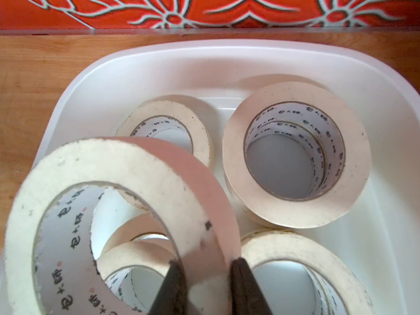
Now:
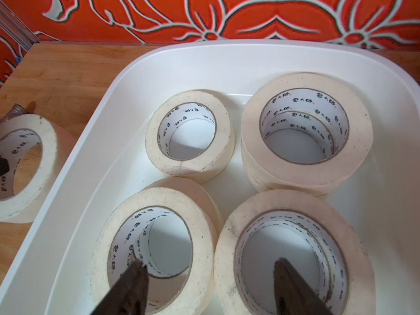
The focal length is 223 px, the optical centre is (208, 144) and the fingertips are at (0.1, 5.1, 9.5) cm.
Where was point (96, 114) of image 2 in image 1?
[46, 139]
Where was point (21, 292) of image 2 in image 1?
out of view
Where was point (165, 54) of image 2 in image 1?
[122, 61]
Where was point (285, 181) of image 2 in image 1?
[278, 223]
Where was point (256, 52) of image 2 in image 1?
[233, 55]
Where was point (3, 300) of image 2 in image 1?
out of view
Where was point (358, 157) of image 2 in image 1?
[357, 188]
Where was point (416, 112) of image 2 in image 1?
out of view
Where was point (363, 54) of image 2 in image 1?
[359, 59]
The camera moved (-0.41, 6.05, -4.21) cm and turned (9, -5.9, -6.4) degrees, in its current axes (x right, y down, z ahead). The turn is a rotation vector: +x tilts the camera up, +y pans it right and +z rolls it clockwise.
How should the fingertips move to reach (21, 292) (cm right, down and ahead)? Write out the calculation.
Match in image 1: out of view, so can't triangulate
Depth ≈ 21.1 cm
Right of the camera ≈ -17.8 cm
Down from the camera ≈ 13.1 cm
Offset = (right, down, depth) - fingertips = (-17.8, 13.1, 21.1) - (0.1, 5.1, 9.5) = (-17.9, 8.0, 11.6) cm
Is that point where the fingertips would close? no
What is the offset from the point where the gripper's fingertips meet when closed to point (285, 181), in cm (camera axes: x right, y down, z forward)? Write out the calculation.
Match in image 1: (278, 223)
Lens distortion: small
With the camera's turn undone = (278, 223) rotated by (-9, 5.9, 6.4) degrees = (298, 279)
Parallax in y = 279 - 181 = 98 px
Pixels from centre = 279 - 144 = 135 px
Depth = (focal length * move down - pixels from centre * move ahead) / parallax = (223 * 6.05 - 135 * (-4.21)) / 98 = (1349.15 - (-568.35)) / 98 = 1917.5 / 98 = 19.6 cm
Right of the camera ≈ 6.8 cm
Down from the camera ≈ 3.0 cm
Offset = (right, down, depth) - fingertips = (6.8, 3.0, 19.6) - (0.1, 5.1, 9.5) = (6.7, -2.1, 10.1) cm
Is that point where the fingertips would close? no
